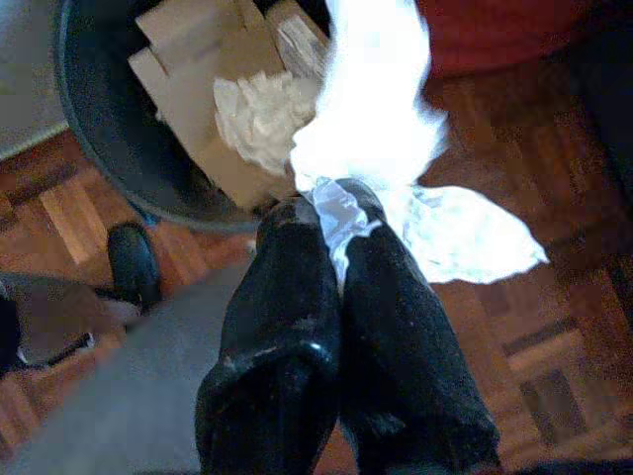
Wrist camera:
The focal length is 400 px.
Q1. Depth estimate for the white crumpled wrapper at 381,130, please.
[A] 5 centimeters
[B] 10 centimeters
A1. [B]

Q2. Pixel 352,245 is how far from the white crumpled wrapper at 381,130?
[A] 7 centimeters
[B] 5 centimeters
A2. [B]

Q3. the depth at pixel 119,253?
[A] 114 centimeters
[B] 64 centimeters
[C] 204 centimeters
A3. [B]

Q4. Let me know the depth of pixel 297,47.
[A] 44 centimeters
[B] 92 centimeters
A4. [A]

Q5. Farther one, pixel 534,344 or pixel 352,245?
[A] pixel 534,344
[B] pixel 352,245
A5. [A]

